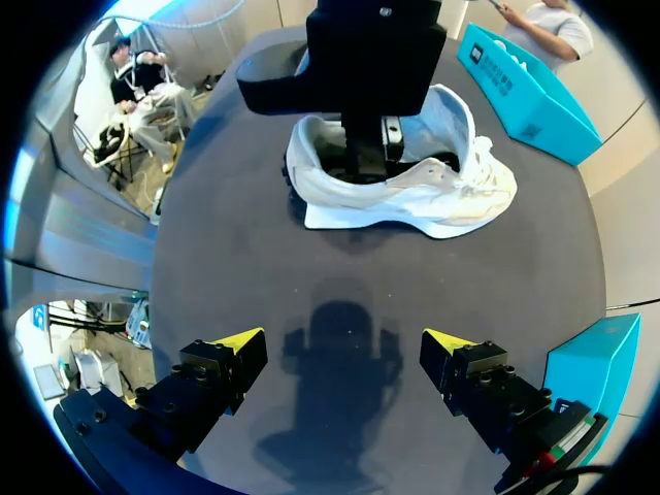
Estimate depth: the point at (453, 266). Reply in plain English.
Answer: Depth: 9.6 in.
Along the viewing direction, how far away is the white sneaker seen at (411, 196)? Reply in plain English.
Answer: It's about 7.2 in away.
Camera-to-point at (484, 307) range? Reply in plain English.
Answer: That's 9.1 in.
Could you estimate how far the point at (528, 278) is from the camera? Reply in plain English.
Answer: Its depth is about 9.3 in.
